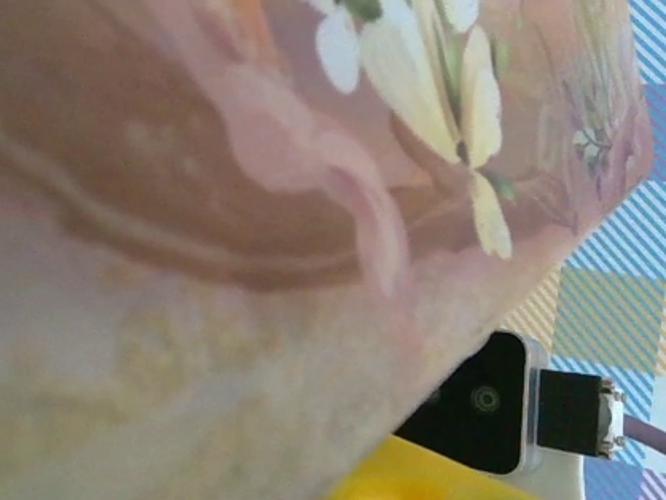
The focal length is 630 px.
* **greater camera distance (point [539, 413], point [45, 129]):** Point [539, 413]
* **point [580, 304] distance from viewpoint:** 63.0 centimetres
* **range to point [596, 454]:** 18.7 centimetres
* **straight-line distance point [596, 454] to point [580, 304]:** 47.2 centimetres
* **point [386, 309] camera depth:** 7.0 centimetres
